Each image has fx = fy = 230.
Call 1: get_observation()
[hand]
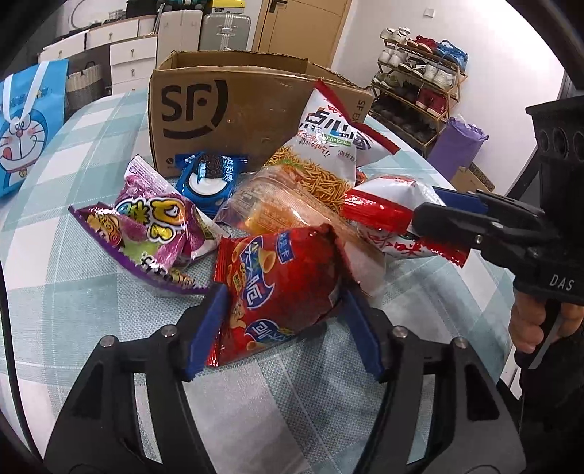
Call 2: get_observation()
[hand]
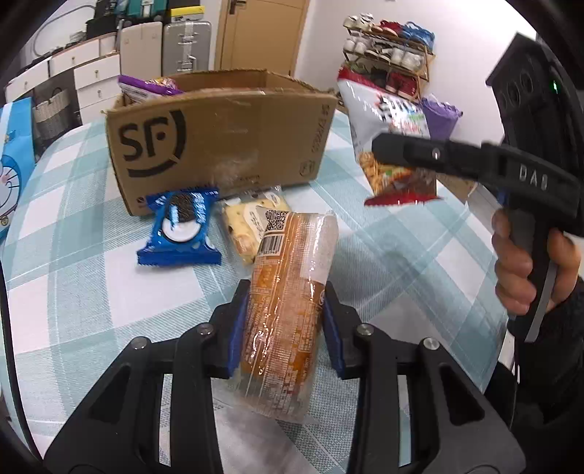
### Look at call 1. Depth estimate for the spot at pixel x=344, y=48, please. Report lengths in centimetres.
201.7

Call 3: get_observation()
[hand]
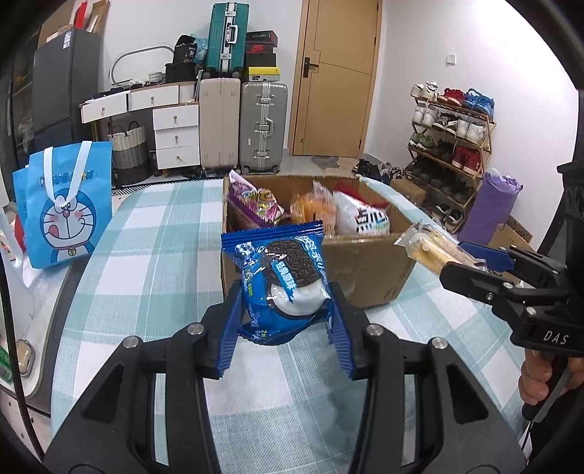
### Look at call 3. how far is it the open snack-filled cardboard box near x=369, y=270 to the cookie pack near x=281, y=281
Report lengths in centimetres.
12.3

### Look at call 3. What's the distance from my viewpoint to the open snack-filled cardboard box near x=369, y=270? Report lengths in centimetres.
19.7

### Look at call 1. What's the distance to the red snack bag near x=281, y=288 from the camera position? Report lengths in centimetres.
9.1

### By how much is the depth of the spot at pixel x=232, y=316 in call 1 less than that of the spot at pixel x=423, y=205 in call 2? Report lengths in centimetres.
17.6

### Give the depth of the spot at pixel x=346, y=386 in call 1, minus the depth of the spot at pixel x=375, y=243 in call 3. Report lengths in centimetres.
-7.5

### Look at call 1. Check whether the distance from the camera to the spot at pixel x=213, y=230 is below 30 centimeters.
yes

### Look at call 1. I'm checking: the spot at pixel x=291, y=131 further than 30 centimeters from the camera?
no

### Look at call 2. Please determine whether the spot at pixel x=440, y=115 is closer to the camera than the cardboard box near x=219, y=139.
no

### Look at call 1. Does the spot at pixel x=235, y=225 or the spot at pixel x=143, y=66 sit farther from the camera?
spot at pixel x=143, y=66

